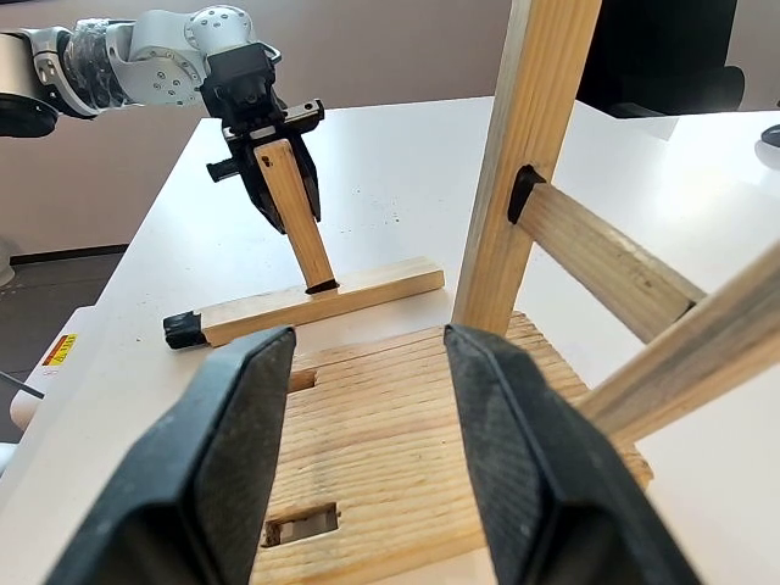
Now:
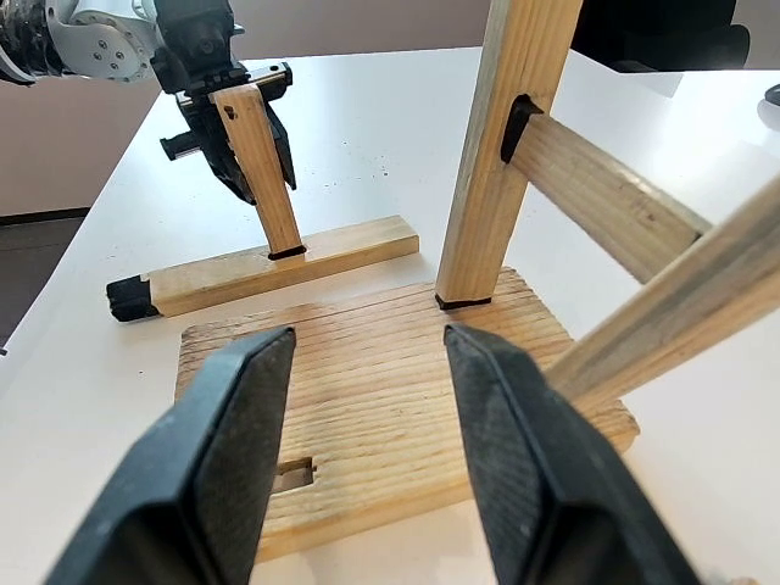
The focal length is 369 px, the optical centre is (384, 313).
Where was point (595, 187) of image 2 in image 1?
[596, 252]
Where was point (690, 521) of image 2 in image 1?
[705, 565]
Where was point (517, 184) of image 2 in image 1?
[524, 241]
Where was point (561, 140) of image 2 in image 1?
[563, 208]
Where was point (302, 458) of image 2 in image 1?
[327, 504]
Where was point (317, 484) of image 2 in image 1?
[342, 530]
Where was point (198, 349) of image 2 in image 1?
hidden
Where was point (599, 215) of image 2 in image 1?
[600, 277]
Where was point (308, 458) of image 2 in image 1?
[333, 504]
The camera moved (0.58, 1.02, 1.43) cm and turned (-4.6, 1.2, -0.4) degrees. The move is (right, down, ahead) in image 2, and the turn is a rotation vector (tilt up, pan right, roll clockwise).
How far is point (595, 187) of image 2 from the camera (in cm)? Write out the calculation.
Same point in image 1: (596, 252)
Lens distortion: small
Corrected for the turn = (596, 252) rotated by (4.6, -1.2, 0.4) degrees = (590, 223)
Parallax in y = 223 - 187 = 36 px
Pixels from centre = 223 - 313 = -90 px
Depth = (focal length · move down - pixels from centre · move ahead) / parallax = (369 · 1.02 - (-90) · 1.43) / 36 = (376.38 - (-128.7)) / 36 = 505.08 / 36 = 14.0 cm
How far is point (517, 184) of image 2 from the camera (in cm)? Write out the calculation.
Same point in image 1: (524, 241)
Lens distortion: small
Corrected for the turn = (524, 241) rotated by (4.6, -1.2, 0.4) degrees = (518, 211)
Parallax in y = 211 - 184 = 27 px
Pixels from centre = 211 - 313 = -102 px
Depth = (focal length · move down - pixels from centre · move ahead) / parallax = (369 · 1.02 - (-102) · 1.43) / 27 = (376.38 - (-145.86)) / 27 = 522.24 / 27 = 19.3 cm
